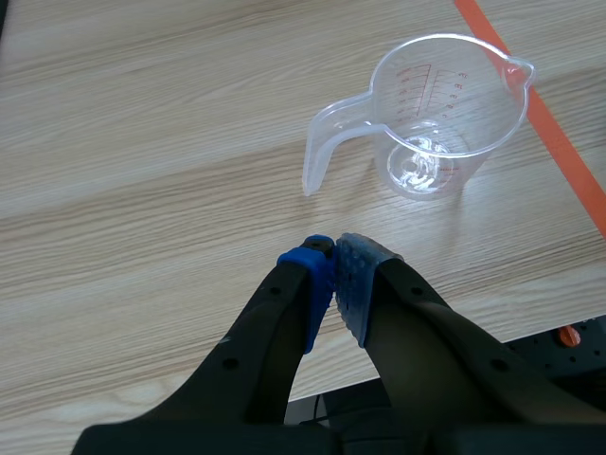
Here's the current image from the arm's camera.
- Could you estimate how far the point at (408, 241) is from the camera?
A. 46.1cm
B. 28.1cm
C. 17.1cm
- B
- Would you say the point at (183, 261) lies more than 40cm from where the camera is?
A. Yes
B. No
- B
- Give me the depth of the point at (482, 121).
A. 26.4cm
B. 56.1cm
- A
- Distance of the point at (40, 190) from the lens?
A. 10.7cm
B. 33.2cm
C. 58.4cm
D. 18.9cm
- B
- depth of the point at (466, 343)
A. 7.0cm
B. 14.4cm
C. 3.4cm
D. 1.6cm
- A
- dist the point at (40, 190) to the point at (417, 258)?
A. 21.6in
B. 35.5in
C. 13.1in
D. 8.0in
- C
